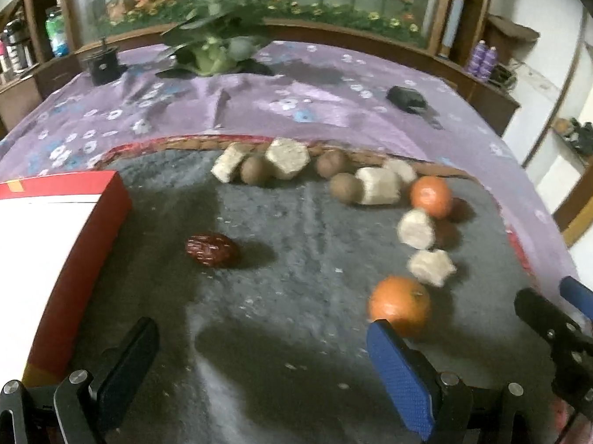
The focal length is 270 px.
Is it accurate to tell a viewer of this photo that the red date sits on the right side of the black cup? yes
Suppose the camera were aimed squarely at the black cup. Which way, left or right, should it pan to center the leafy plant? right
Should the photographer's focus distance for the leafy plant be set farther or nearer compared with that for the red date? farther
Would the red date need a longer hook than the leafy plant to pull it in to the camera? no
